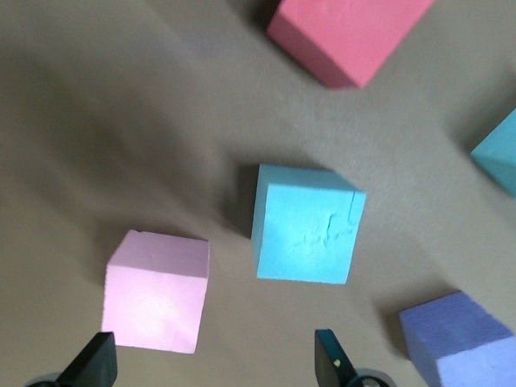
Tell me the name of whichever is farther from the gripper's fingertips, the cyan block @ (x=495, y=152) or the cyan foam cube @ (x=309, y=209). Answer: the cyan block
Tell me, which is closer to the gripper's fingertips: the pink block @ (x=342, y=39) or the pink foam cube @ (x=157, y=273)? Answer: the pink foam cube
